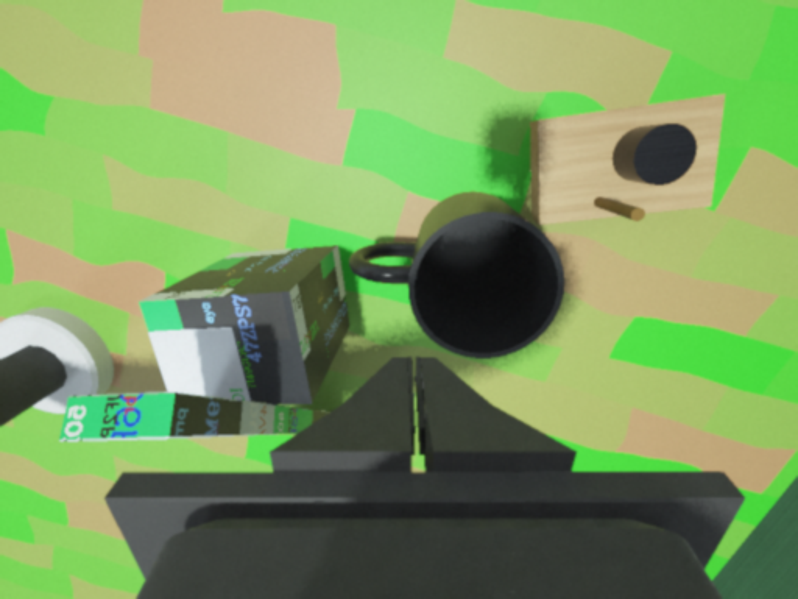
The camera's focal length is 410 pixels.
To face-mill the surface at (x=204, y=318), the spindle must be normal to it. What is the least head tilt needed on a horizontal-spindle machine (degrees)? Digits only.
90

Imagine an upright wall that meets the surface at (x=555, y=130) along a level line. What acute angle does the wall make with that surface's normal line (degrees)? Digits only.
0

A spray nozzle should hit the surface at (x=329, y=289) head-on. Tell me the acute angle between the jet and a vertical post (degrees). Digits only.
90

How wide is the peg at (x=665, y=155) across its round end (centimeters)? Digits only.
3.0

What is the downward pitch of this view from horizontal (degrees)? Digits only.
69

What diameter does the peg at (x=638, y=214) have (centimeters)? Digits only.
0.7

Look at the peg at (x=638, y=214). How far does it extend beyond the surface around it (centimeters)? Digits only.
5.1

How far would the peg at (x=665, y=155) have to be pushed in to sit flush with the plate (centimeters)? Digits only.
2.8

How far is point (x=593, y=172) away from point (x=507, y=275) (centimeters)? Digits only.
8.3

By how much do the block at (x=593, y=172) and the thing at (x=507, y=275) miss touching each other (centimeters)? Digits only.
0.8

